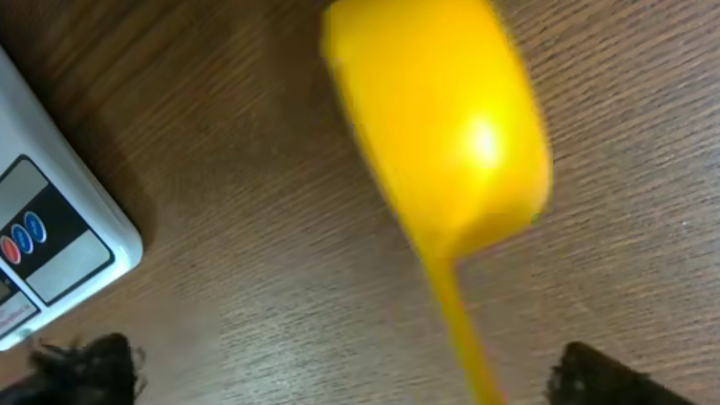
Query: What's the camera depth reading for point (199, 251)? [cm] A rough figure will do.
Result: 19cm.
Query: What's the camera depth reading for point (86, 341)? [cm] A rough figure will do.
Result: 25cm.
Query: What's the camera depth reading for the scale @ (4, 237)? [cm] A rough figure will do.
Result: 20cm.
Query: What's the camera depth reading for point (496, 259)? [cm] A rough figure will do.
Result: 15cm.
Query: What's the camera depth reading for point (592, 242)? [cm] A rough figure will do.
Result: 14cm.
